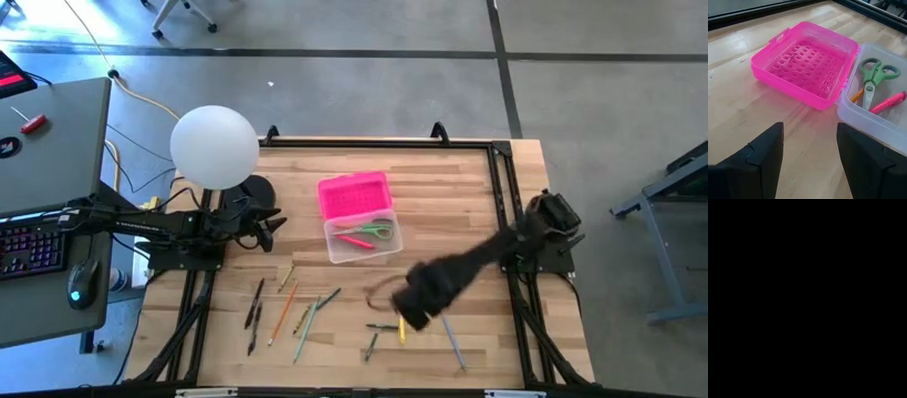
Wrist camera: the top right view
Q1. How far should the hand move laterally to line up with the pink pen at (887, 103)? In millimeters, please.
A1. It's 133 mm right.

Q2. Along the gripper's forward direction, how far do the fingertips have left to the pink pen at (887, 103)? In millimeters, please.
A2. 166 mm ahead.

